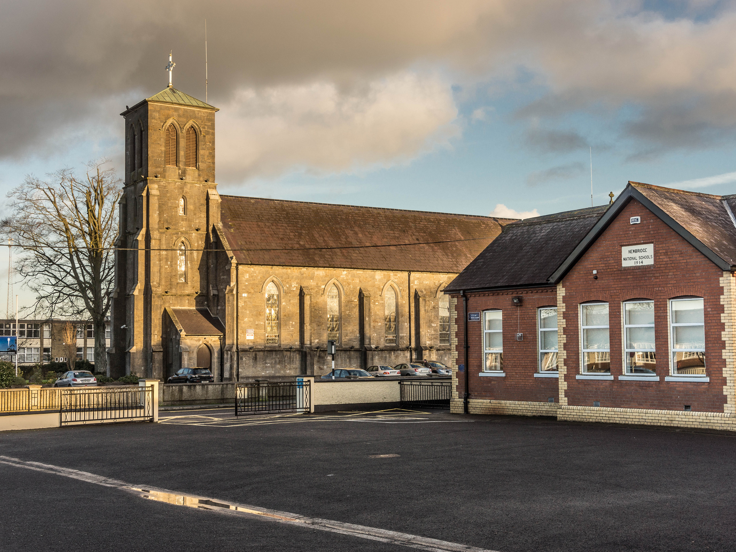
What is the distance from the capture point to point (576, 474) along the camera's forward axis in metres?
12.6

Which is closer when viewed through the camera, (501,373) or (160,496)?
(160,496)

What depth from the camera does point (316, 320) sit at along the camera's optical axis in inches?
2125

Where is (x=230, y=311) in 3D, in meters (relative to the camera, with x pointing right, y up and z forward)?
(-8.94, -2.29, 50.49)

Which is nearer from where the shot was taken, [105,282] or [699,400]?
[699,400]

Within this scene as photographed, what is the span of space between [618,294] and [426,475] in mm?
10692

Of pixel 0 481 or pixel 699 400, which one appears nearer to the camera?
pixel 0 481

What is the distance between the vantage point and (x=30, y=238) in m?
50.6

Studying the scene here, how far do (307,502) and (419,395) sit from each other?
20.8 metres

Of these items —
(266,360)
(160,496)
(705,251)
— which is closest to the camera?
(160,496)

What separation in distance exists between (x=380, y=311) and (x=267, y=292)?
8741mm

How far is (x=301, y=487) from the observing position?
39.5 ft

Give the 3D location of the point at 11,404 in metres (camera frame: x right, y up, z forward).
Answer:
(-10.92, -3.94, 23.72)

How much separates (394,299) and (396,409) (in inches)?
1149

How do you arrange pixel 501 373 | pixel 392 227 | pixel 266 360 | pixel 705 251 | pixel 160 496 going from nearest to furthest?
pixel 160 496 < pixel 705 251 < pixel 501 373 < pixel 266 360 < pixel 392 227

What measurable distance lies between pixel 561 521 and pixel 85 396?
768 inches

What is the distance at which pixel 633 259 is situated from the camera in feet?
69.1

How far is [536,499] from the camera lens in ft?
35.0

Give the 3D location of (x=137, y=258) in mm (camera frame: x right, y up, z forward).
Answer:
(-15322, 1156, 51577)

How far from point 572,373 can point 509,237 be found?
730 centimetres

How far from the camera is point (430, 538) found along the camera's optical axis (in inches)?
337

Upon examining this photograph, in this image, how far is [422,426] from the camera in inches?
851

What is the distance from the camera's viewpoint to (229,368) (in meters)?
49.6
